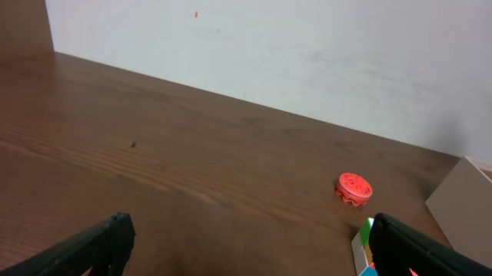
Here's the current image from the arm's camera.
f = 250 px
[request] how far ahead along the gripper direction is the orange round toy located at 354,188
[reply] Approximately 23.3 centimeters.
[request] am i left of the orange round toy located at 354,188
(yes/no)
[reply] Yes.
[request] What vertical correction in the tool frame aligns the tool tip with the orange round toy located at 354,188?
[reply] Down by 16.1 centimeters.
